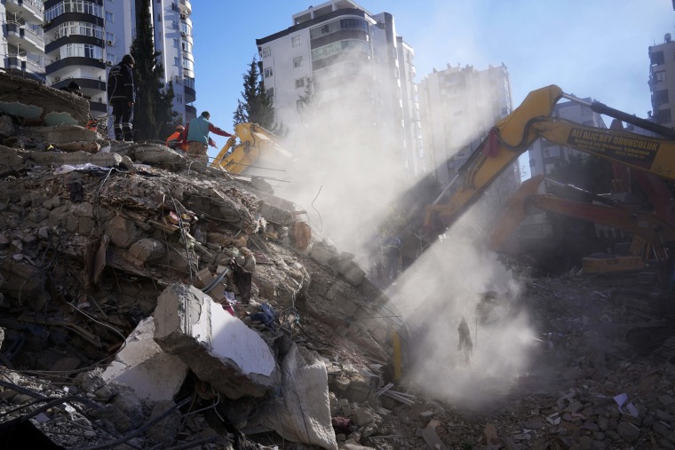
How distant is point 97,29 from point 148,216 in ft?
117

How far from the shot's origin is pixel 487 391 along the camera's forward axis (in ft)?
22.1

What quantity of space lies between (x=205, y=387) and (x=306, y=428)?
0.92 metres

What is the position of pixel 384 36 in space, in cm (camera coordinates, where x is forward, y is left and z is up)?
(4247, -391, 1577)

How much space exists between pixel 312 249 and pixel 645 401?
4766mm

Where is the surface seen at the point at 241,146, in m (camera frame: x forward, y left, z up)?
(11.62, 2.21, 1.81)

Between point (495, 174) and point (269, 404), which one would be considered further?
point (495, 174)

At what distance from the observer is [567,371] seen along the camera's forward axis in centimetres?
739

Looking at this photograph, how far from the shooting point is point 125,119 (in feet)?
33.1

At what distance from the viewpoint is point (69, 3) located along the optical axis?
34.8 metres

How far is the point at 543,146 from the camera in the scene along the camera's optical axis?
158ft

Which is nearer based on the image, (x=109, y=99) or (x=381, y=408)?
(x=381, y=408)

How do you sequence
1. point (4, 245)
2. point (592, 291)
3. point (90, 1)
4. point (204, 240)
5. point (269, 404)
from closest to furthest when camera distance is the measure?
point (269, 404)
point (4, 245)
point (204, 240)
point (592, 291)
point (90, 1)

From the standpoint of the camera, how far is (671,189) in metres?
10.7

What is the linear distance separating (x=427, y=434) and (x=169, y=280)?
10.1 feet

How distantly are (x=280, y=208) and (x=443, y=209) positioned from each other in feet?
12.3

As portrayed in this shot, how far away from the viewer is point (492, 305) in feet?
32.4

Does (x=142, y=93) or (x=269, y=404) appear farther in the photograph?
(x=142, y=93)

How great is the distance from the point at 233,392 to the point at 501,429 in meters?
3.12

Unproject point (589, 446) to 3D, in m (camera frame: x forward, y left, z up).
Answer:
(5.13, -2.55, -2.24)

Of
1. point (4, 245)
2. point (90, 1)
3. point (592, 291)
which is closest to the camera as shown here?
point (4, 245)

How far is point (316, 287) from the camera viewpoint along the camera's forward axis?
23.5ft

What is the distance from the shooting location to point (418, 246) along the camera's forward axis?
11.0 m
